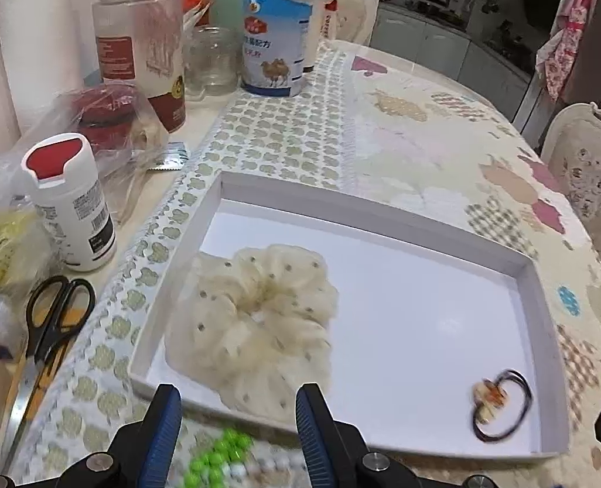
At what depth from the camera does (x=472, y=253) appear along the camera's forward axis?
34.6 centimetres

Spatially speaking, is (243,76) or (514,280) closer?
(514,280)

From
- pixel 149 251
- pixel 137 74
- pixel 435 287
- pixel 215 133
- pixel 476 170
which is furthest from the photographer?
pixel 476 170

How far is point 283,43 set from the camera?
47.4cm

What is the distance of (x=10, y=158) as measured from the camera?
199 millimetres

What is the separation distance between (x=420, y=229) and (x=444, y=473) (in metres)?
0.219

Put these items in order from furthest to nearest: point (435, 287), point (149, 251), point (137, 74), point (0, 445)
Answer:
point (137, 74) → point (435, 287) → point (149, 251) → point (0, 445)

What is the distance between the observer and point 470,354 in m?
0.273

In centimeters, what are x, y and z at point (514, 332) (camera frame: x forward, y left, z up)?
(30.2, -21.3, -7.5)

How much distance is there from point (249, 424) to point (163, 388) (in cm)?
11.9

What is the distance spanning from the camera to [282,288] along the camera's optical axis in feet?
0.805

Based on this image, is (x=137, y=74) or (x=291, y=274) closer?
(x=291, y=274)

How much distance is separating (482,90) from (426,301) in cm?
300.0

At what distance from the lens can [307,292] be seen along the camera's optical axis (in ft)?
0.814

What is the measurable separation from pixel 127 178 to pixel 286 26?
1.061 ft

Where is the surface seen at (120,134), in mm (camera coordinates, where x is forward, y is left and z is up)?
(315, 171, 115)

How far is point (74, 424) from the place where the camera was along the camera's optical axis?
0.569 feet

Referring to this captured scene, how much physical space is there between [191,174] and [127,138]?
0.258 feet

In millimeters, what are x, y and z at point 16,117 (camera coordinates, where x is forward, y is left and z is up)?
(294, 305, 160)

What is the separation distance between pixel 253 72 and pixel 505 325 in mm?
476

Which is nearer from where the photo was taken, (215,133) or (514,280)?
(514,280)

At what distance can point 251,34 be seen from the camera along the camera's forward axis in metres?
0.472

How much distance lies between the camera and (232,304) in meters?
0.226
